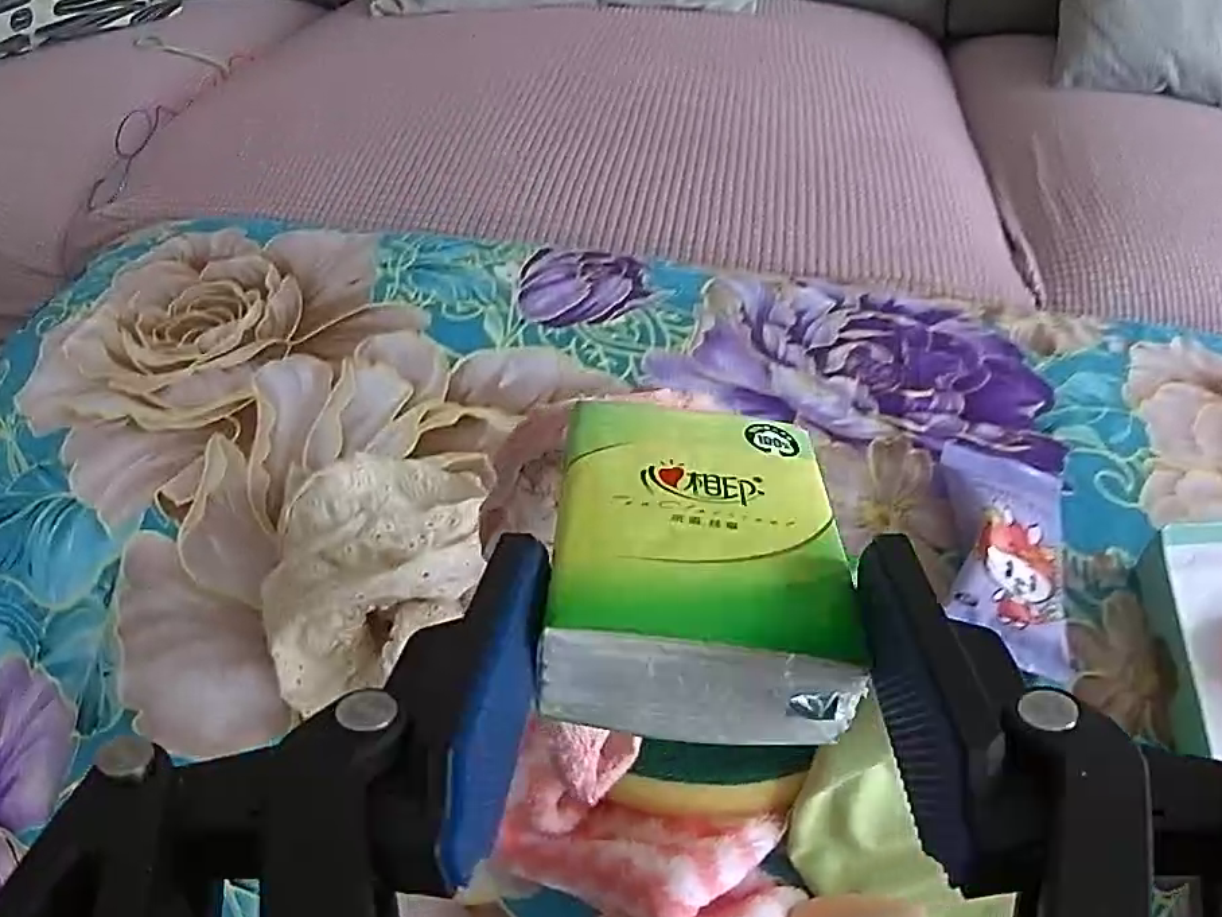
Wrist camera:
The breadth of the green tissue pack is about 4 cm.
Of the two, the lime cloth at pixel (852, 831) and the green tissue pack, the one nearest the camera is the green tissue pack.
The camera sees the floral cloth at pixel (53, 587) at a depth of 27 cm.
